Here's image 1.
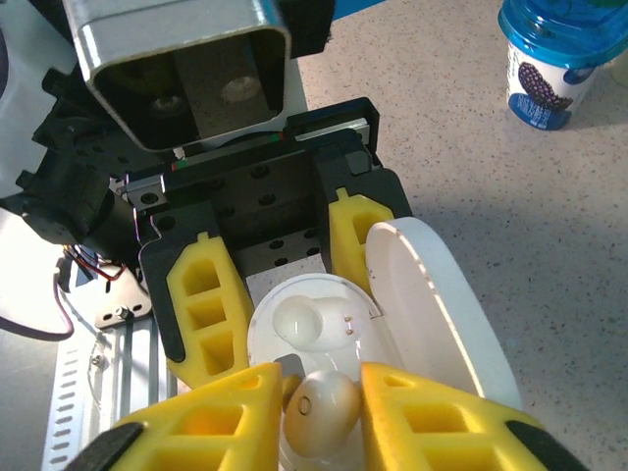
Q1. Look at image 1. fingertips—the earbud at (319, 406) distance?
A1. 0.010 meters

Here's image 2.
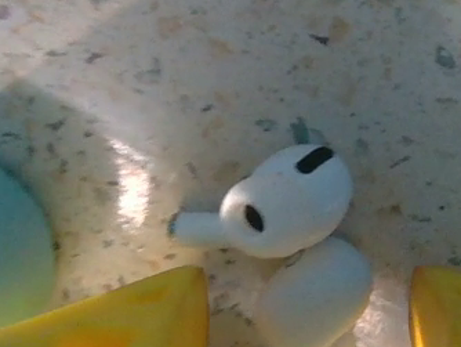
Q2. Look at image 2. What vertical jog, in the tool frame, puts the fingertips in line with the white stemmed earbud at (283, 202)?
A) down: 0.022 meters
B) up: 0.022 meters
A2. B)

